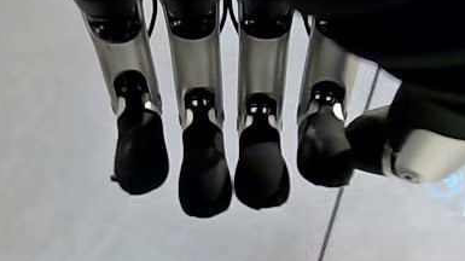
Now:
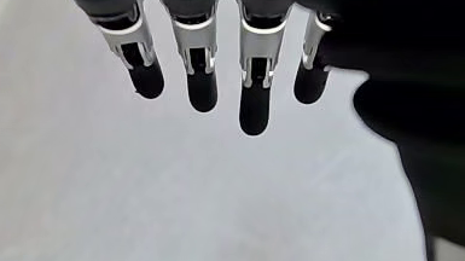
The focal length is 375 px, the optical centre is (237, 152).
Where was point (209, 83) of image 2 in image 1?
moved
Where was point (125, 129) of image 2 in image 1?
[94, 79]
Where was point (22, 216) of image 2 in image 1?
[15, 160]
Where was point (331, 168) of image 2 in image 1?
hidden
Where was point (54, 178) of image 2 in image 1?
[38, 125]
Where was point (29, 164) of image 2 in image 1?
[9, 117]
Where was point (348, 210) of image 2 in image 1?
hidden
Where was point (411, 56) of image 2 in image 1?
on the gripper
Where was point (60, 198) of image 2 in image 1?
[48, 141]
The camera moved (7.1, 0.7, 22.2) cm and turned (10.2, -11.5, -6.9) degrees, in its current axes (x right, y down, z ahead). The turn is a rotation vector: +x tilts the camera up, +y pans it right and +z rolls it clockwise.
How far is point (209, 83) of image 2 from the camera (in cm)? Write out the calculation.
Match in image 1: it moved, so can't triangulate
Depth by eye ≈ 19.1 cm
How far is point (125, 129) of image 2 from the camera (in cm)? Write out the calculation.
Match in image 1: (94, 79)
Lens distortion: small
Without the rotation = (94, 79) rotated by (-10.2, 11.5, 6.9) degrees = (182, 138)
Disparity in x = 182 − 125 = 57 px
Pixels from centre = 182 − 237 = -55 px
Depth = (focal length × move right − pixels from centre × move ahead) ÷ disparity = (375 × 7.1 − (-55) × 22.2) ÷ 57 = (2662.5 − (-1221)) ÷ 57 = 3883.5 ÷ 57 = 68.1 cm
